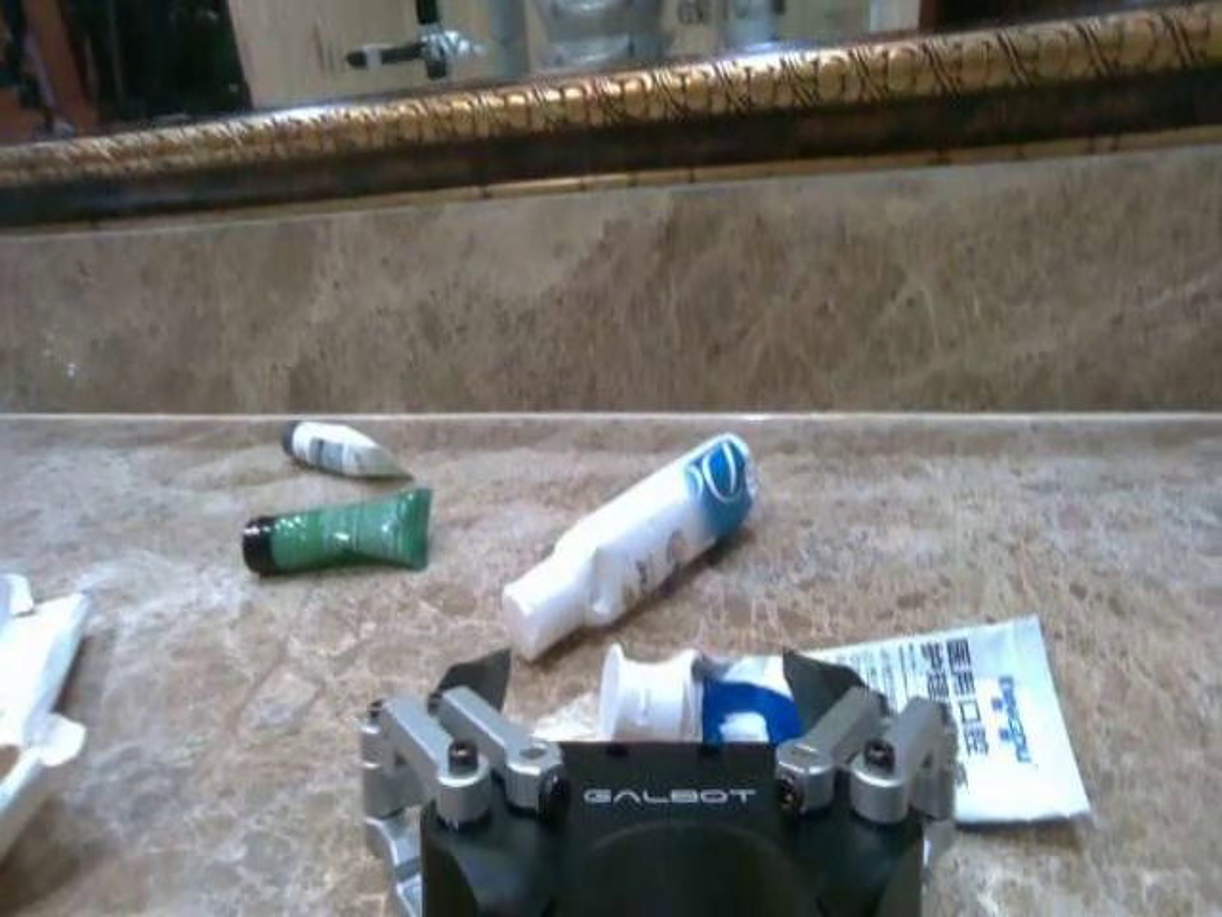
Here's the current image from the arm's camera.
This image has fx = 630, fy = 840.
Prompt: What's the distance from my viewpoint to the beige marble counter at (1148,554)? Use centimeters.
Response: Around 29.8 centimeters

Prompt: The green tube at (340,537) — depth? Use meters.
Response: Around 0.341 meters

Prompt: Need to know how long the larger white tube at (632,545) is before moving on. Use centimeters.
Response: Around 14.0 centimeters

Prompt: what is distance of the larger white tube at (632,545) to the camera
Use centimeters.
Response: Around 28.7 centimeters

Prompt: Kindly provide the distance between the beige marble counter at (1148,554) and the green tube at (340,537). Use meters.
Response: Around 0.410 meters

